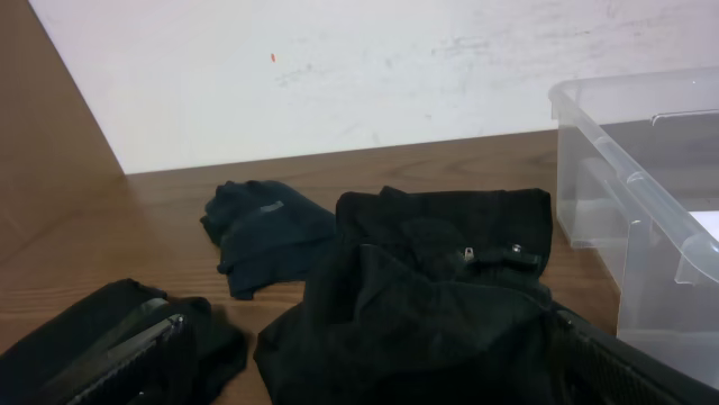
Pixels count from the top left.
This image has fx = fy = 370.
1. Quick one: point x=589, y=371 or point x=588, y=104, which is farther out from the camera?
Point x=588, y=104.
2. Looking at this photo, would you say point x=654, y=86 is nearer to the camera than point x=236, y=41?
Yes.
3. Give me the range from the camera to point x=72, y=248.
19.6in.
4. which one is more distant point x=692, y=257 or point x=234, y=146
Point x=234, y=146.
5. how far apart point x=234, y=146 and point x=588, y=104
21.3in.
